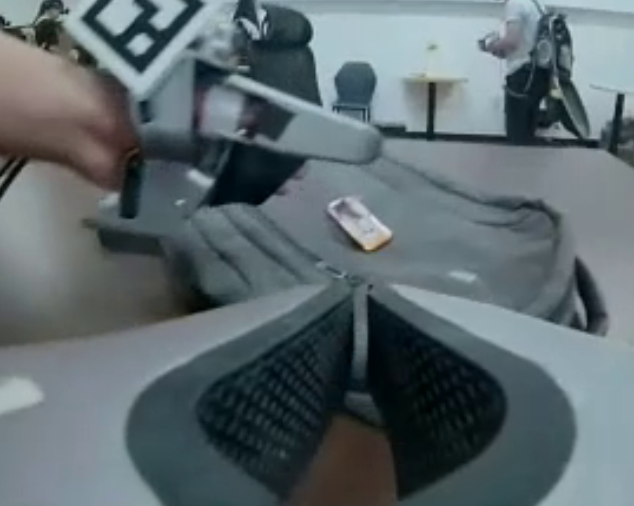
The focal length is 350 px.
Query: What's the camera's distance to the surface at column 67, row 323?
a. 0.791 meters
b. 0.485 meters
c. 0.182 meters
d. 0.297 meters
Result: d
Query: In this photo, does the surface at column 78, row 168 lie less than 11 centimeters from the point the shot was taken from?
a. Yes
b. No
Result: b
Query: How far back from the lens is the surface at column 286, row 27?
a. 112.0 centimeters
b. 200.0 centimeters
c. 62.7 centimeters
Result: a
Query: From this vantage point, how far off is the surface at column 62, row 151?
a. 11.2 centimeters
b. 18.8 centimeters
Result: b
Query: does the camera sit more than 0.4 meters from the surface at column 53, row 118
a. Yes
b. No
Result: b
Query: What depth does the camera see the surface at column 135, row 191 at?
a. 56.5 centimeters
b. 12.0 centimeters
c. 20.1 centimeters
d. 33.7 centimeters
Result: c
